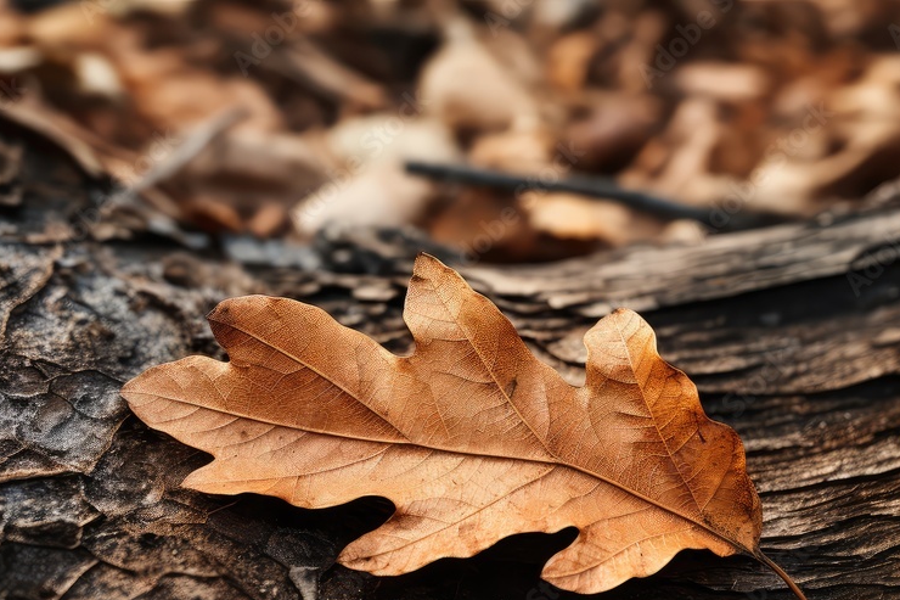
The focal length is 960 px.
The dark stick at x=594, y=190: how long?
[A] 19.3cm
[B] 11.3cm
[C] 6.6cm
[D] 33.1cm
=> [B] 11.3cm
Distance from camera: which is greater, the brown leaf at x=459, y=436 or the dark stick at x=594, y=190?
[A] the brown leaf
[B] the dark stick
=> [B] the dark stick
